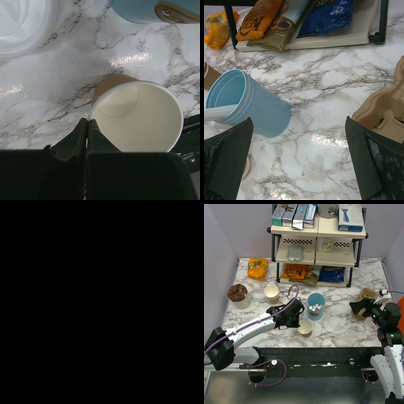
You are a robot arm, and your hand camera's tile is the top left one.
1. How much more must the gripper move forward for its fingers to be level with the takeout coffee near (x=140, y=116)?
1.4 inches ahead.
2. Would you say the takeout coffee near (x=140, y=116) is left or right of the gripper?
Right, as far as I can tell.
